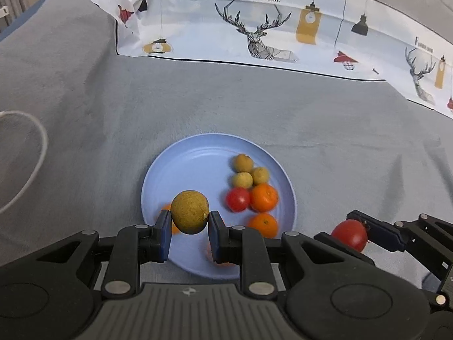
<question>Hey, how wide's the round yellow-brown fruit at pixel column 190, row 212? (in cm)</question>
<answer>Close to 2.2 cm.</answer>
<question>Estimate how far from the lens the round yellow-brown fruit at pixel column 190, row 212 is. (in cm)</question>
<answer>The depth is 13.4 cm.</answer>
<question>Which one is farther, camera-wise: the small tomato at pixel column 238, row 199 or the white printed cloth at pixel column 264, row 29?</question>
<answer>The white printed cloth, it's more distant.</answer>
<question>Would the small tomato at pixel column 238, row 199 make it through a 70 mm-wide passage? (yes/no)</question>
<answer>yes</answer>
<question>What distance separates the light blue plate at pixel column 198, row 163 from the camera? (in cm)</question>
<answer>Somewhere near 33.0 cm.</answer>
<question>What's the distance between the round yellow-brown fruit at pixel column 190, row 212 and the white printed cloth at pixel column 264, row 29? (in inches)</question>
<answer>Approximately 22.3 in.</answer>
